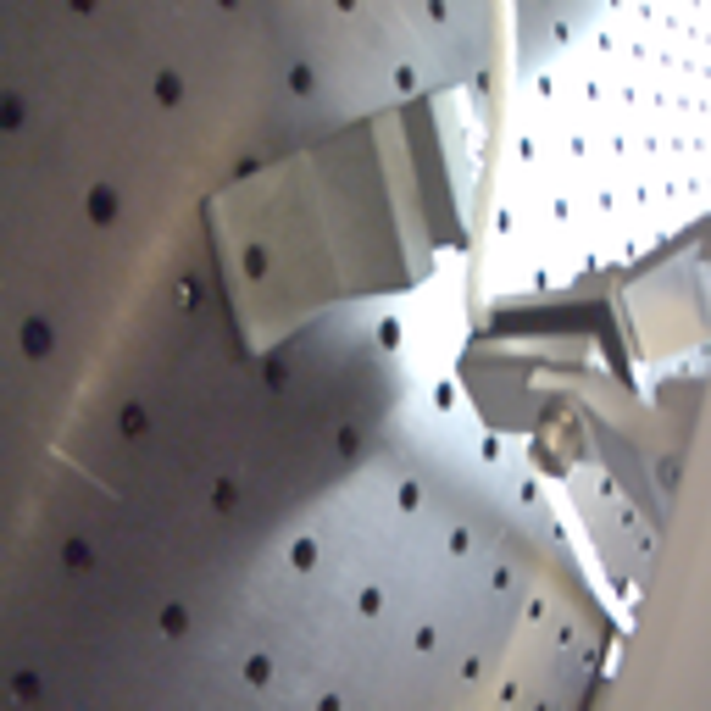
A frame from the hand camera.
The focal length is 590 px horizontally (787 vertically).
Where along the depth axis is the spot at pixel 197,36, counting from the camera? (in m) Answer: It's roughly 0.122 m from the lens.
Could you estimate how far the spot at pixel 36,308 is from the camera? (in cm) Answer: 10.4 cm.
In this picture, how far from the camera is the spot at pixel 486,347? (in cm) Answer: Maybe 12.9 cm.
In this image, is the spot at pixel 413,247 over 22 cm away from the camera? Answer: No
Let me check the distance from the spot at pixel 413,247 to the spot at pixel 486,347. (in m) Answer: roughly 0.024 m
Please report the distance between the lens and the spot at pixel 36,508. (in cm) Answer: I'd say 10.4 cm.
